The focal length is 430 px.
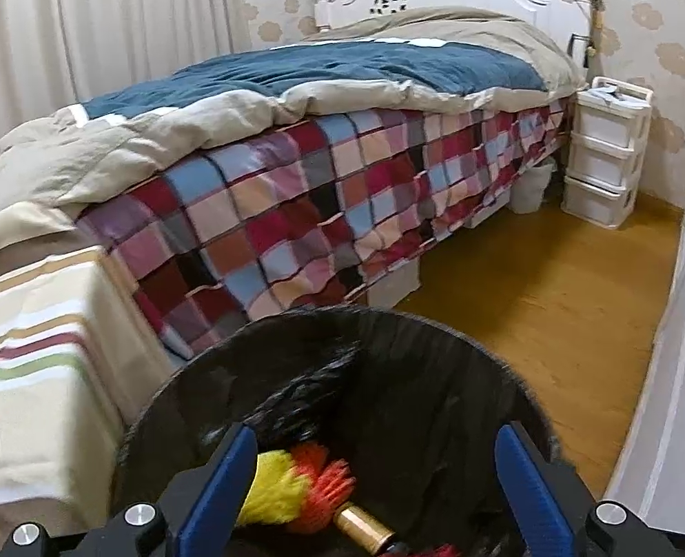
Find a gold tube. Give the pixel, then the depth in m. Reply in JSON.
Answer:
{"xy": [363, 526], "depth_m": 0.291}

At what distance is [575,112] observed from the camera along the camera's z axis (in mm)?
1368

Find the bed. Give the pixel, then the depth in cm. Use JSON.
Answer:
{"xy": [308, 188], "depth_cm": 67.0}

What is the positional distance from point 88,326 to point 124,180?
284mm

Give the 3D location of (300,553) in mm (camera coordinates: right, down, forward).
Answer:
(-35, 204, 270)

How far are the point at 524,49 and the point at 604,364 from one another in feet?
3.599

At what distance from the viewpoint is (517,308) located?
1150mm

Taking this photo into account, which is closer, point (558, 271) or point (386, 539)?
point (386, 539)

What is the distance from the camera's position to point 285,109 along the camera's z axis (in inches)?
24.28

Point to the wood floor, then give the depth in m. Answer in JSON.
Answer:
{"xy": [548, 305], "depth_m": 1.146}

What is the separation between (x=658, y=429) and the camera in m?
0.483

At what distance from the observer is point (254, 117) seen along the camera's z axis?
0.583 meters

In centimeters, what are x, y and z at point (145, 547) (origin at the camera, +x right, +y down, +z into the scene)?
(-3.9, 4.9, 6.3)

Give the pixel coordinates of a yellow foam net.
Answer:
(273,488)

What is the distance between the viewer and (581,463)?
0.726m

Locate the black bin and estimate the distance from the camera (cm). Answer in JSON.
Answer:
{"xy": [521, 388], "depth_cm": 24.4}

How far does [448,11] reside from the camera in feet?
5.223

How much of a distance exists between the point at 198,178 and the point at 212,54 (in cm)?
206.4

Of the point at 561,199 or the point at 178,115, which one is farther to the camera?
the point at 561,199

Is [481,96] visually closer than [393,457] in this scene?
No

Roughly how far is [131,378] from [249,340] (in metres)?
0.101

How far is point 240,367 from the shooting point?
319 mm
